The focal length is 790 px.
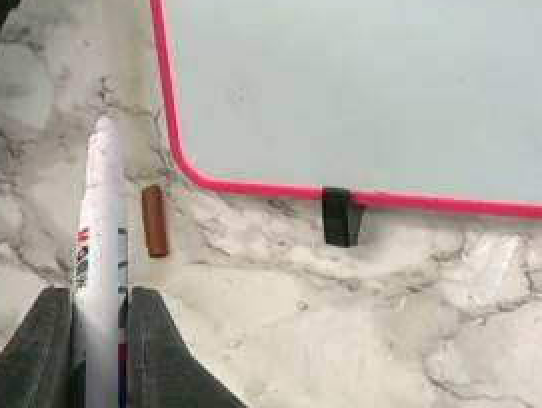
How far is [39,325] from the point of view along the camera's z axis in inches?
4.60

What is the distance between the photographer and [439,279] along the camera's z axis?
39.0cm

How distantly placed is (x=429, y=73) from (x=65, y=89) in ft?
0.86

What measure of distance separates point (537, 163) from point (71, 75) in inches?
11.93

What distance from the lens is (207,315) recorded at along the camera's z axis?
1.436ft

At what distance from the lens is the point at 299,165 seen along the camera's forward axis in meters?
0.39

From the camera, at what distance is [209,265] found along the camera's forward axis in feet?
1.45

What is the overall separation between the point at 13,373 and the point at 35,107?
45.1 centimetres

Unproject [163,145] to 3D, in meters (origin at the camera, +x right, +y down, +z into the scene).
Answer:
(-0.066, -0.035, 0.470)

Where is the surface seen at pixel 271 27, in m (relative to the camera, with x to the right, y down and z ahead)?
(-0.001, -0.082, 0.371)

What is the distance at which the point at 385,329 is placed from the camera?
0.40m

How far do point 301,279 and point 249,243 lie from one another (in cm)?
3.7

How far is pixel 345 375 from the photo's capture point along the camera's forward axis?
399 mm

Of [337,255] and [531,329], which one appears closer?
[531,329]

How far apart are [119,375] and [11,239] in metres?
0.42

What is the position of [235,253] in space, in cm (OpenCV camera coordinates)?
(-2.1, 2.7, 43.7)

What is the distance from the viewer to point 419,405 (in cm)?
38.2

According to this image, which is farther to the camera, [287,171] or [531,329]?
[287,171]

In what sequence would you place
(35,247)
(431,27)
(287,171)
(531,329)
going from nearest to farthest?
(431,27) → (531,329) → (287,171) → (35,247)

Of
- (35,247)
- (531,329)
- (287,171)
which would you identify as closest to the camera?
(531,329)

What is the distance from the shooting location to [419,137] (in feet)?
1.18

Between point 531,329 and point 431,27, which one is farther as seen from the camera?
point 531,329

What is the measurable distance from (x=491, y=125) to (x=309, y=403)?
0.16m
